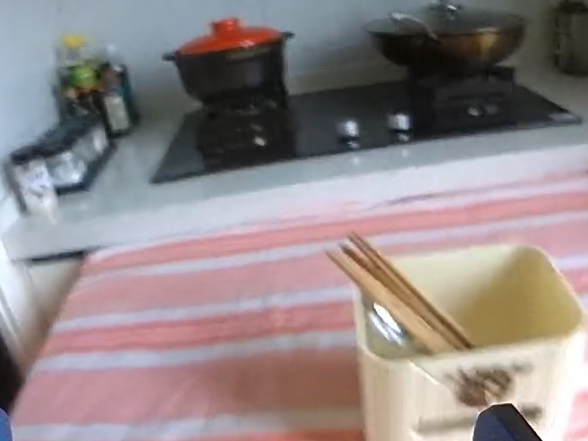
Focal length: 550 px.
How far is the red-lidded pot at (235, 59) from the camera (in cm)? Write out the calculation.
Actual size ≈ 19.9 cm
Edge pixels: (174, 64), (283, 54)
Size in the image = sqrt((283 - 174)^2 + (64 - 54)^2) = 109 px
Depth = focal length * actual size / size in the image = 550 * 19.9 / 109 = 100.4 cm
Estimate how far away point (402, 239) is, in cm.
69.1
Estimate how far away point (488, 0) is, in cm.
113.6
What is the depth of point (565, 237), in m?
0.615
